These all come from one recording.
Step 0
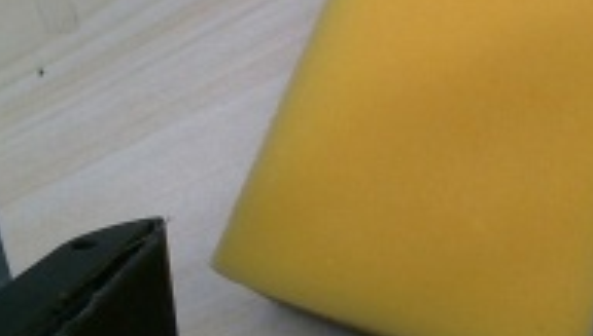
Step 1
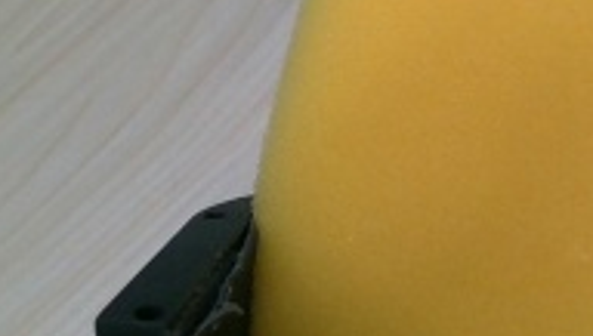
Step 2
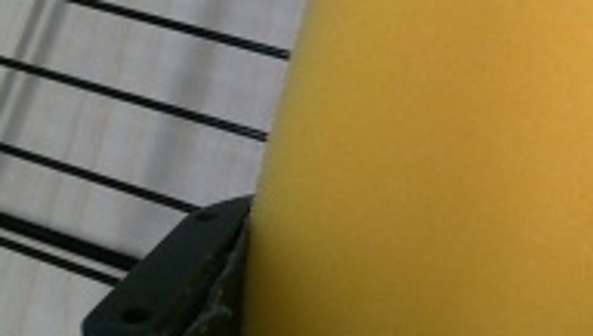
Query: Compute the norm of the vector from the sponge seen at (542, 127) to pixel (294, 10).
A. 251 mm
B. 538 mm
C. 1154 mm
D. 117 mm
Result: D
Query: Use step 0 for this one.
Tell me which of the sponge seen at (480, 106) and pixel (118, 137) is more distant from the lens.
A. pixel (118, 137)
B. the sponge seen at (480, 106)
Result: A
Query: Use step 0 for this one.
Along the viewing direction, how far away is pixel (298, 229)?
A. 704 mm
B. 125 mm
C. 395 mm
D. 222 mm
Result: B
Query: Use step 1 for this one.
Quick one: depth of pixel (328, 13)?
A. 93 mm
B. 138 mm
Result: A
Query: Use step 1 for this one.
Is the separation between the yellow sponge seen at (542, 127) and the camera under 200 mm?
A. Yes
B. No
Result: A
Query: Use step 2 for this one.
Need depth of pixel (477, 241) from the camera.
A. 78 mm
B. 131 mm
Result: A
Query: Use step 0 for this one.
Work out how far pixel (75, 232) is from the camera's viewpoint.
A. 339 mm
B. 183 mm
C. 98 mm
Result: B
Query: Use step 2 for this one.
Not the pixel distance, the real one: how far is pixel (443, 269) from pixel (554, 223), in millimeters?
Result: 14 mm
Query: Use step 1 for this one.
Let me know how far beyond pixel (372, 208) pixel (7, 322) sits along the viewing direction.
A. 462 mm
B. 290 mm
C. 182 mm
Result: C
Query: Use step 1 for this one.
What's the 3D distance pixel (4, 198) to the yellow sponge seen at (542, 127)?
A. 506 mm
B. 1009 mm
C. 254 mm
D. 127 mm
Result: C
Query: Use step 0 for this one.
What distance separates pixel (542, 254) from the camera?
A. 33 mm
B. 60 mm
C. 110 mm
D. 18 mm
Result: C
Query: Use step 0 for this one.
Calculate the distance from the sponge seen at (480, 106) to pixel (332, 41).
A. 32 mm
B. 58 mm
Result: A
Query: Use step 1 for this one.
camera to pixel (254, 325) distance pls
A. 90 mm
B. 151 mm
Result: A
